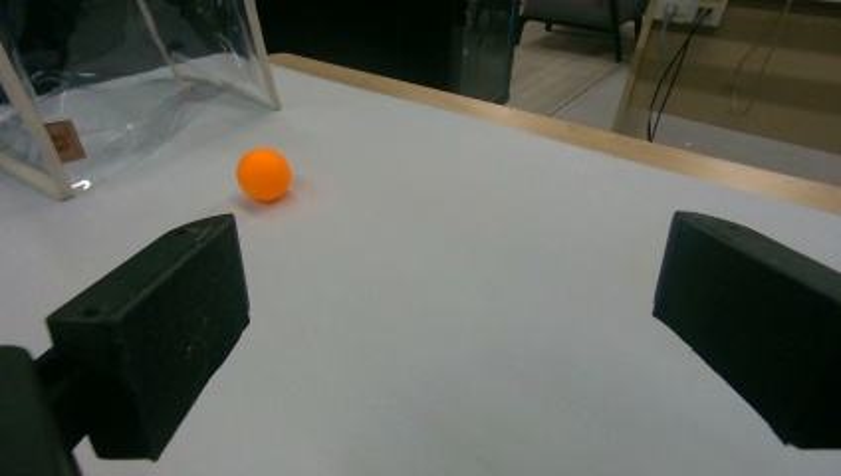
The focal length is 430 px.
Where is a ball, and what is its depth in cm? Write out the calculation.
Pixel: (264, 177)
Opposite edges: (263, 147), (263, 203)
Size in pixels = 203 - 147 = 56 px
True size ≈ 4.2 cm
Distance = focal length * true size / size in pixels = 430 * 4.2 / 56 = 32.2 cm
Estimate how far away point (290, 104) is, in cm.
50.2
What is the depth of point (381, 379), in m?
0.21
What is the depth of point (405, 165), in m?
0.39
